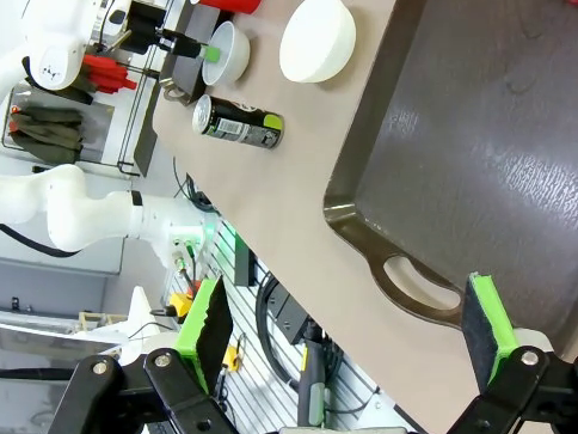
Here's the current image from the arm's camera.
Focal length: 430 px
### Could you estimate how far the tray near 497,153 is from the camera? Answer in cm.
33.9

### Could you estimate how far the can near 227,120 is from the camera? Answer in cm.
53.2

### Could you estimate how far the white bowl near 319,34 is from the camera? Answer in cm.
47.8

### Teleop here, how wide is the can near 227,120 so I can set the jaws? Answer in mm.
48

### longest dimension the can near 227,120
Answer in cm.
12.2

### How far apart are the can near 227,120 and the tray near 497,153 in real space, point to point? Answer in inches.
13.2

